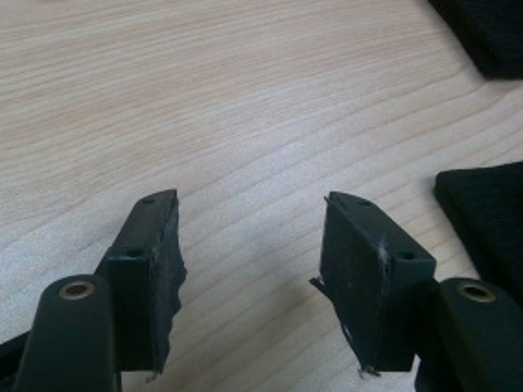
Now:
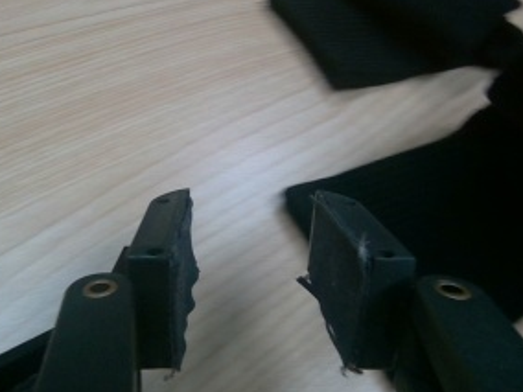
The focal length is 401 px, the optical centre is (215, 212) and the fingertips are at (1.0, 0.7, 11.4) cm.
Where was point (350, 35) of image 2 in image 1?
[510, 19]
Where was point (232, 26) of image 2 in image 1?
[372, 0]
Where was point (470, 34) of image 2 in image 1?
out of view
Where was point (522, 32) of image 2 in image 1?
out of view
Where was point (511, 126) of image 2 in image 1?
out of view
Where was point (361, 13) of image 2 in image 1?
out of view
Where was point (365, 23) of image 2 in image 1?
out of view
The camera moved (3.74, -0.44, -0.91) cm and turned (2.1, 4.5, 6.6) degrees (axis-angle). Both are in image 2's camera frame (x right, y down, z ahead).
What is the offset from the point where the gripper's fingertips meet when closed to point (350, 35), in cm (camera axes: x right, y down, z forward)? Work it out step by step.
Match in image 1: (510, 19)
Lens distortion: small
Without the rotation = (510, 19) rotated by (-2.1, -4.5, -6.6) degrees = (438, 17)
Disparity in x = 438 - 350 = 88 px
Pixels from centre = 438 - 215 = 223 px
Depth = (focal length * move right - pixels from centre * move ahead) / disparity = (401 * 3.74 - 223 * (-0.91)) / 88 = (1499.74 - (-202.93)) / 88 = 1702.67 / 88 = 19.3 cm
Right of the camera = (x - centre x) * depth / focal length = (350 - 215) * 19.3 / 401 = 6.5 cm
Down from the camera = (y - centre y) * depth / focal length = (35 - 212) * 19.3 / 401 = -8.5 cm
Offset = (right, down, depth) - fingertips = (6.5, -8.5, 19.3) - (1.0, 0.7, 11.4) = (5.5, -9.2, 7.9) cm
Between the fingers? no
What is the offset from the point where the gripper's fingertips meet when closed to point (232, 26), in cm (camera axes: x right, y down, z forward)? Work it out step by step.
Match in image 1: (372, 0)
Lens distortion: small
Without the rotation = (372, 0) rotated by (-2.1, -4.5, -6.6) degrees = (311, 9)
Disparity in x = 311 - 232 = 79 px
Pixels from centre = 311 - 215 = 96 px
Depth = (focal length * move right - pixels from centre * move ahead) / disparity = (401 * 3.74 - 96 * (-0.91)) / 79 = (1499.74 - (-87.36)) / 79 = 1587.1 / 79 = 20.1 cm
Right of the camera = (x - centre x) * depth / focal length = (232 - 215) * 20.1 / 401 = 0.9 cm
Down from the camera = (y - centre y) * depth / focal length = (26 - 212) * 20.1 / 401 = -9.3 cm
Offset = (right, down, depth) - fingertips = (0.9, -9.3, 20.1) - (1.0, 0.7, 11.4) = (-0.1, -10.0, 8.7) cm
Between the fingers? no
